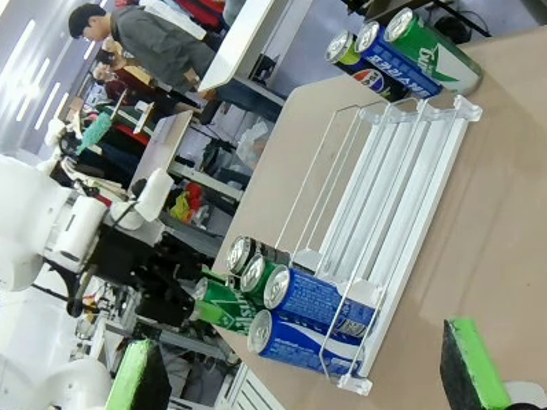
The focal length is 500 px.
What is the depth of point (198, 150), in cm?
394.6
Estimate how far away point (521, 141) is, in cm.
52.0
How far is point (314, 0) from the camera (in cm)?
419.8
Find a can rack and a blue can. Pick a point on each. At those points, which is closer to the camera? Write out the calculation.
Can rack: pixel (386, 156), depth ~ 72.7 cm
Blue can: pixel (374, 50), depth ~ 64.1 cm
Comparison: 64.1 < 72.7
Answer: blue can
